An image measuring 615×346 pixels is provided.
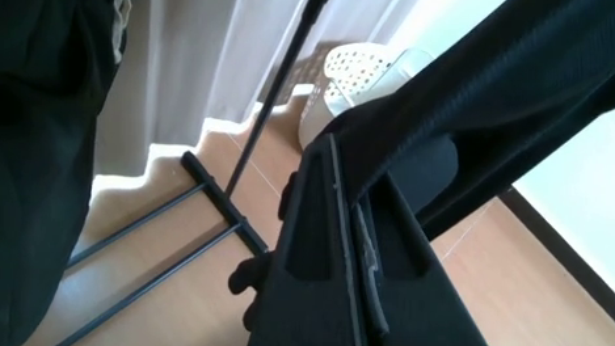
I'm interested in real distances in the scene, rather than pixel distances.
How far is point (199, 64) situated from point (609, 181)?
1408 mm

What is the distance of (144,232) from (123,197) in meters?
0.126

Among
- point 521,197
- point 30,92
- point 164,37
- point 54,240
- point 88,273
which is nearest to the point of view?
point 30,92

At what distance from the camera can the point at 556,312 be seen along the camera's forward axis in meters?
1.580

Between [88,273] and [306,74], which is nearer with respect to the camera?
[88,273]

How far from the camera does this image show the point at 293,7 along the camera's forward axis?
1.114 meters

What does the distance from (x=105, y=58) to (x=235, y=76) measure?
97.4 centimetres

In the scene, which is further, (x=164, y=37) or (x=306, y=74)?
(x=306, y=74)

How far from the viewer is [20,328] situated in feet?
1.326

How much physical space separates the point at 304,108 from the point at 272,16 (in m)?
0.565

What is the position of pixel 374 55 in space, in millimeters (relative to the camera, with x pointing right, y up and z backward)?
(236, 416, -1505)

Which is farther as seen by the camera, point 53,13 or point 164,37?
point 164,37

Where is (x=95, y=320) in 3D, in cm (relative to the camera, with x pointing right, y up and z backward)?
(-52.1, -36.2, -104.4)

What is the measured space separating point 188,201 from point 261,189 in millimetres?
240

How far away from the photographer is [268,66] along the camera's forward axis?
1299mm

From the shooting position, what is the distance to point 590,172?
1.494m

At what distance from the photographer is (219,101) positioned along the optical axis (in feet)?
4.303

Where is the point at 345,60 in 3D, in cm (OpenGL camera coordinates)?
(13.2, 39.1, -148.1)

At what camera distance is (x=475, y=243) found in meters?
1.624

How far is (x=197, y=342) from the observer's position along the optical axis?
1.101 metres

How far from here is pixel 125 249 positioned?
3.819 feet

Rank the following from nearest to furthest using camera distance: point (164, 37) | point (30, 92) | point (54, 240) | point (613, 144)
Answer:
point (30, 92) < point (54, 240) < point (164, 37) < point (613, 144)

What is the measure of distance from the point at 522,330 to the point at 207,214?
1.158m
